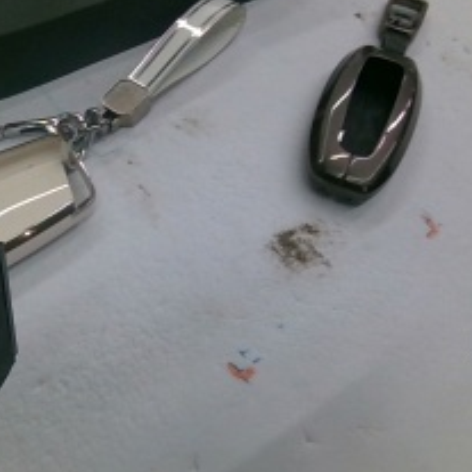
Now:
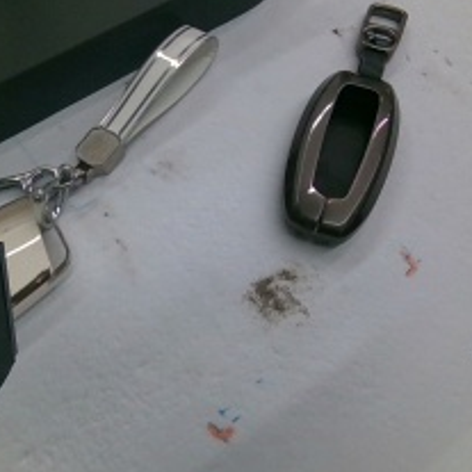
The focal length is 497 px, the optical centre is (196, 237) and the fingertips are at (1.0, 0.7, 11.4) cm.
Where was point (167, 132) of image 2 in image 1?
[193, 92]
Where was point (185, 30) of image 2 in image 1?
out of view
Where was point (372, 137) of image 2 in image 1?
[395, 107]
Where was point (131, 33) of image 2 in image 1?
out of view
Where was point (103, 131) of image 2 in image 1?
[131, 83]
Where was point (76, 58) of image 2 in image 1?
[108, 12]
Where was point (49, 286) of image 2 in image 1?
[71, 220]
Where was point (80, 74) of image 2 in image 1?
[110, 30]
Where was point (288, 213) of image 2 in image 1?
[312, 170]
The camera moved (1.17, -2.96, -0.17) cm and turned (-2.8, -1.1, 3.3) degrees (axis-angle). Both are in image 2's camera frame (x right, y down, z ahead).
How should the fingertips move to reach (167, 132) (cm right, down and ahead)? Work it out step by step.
Same point in image 1: (193, 92)
Lens distortion: small
With the camera's turn undone = (193, 92) rotated by (2.8, 1.1, -3.3) degrees = (193, 65)
Disparity in y = 65 - 132 = -67 px
Pixels from centre = 65 - 237 = -172 px
Depth = (focal length · move down - pixels from centre · move ahead) / disparity = (497 · (-2.96) - (-172) · (-0.17)) / (-67) = (-1471.12 - 29.24) / (-67) = -1500.36 / (-67) = 22.4 cm
Right of the camera = (x - centre x) · depth / focal length = (167 - 196) · 22.4 / 497 = -1.3 cm
Down from the camera = (y - centre y) · depth / focal length = (132 - 237) · 22.4 / 497 = -4.7 cm
Offset = (right, down, depth) - fingertips = (-1.3, -4.7, 22.4) - (1.0, 0.7, 11.4) = (-2.3, -5.4, 11.0) cm
Between the fingers? no
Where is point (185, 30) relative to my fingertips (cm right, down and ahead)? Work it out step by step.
Same point in image 1: out of view, so can't triangulate
Estimated depth ≈ 23.2 cm
Right of the camera = (x - centre x) · depth / focal length = (185 - 196) · 23.2 / 497 = -0.5 cm
Down from the camera = (y - centre y) · depth / focal length = (30 - 237) · 23.2 / 497 = -9.7 cm
Offset = (right, down, depth) - fingertips = (-0.5, -9.7, 23.2) - (1.0, 0.7, 11.4) = (-1.5, -10.4, 11.8) cm
Between the fingers? no
